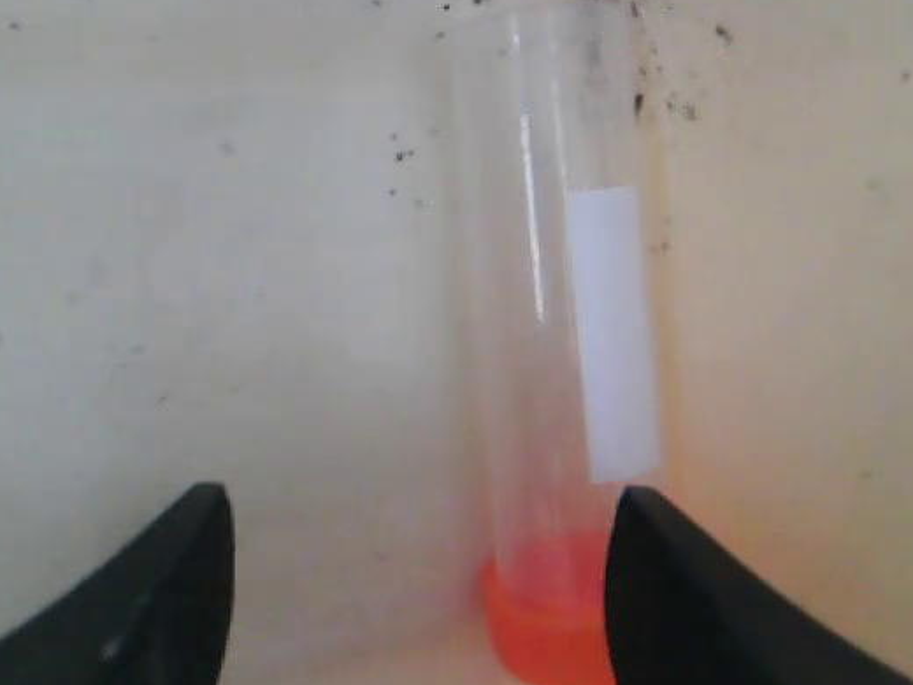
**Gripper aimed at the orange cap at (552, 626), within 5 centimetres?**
yep

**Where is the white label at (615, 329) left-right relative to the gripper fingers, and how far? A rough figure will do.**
right: 3 centimetres

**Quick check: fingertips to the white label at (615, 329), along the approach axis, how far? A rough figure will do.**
about 3 centimetres

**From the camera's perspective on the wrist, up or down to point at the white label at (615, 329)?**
up

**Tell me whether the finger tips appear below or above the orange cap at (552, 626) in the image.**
above

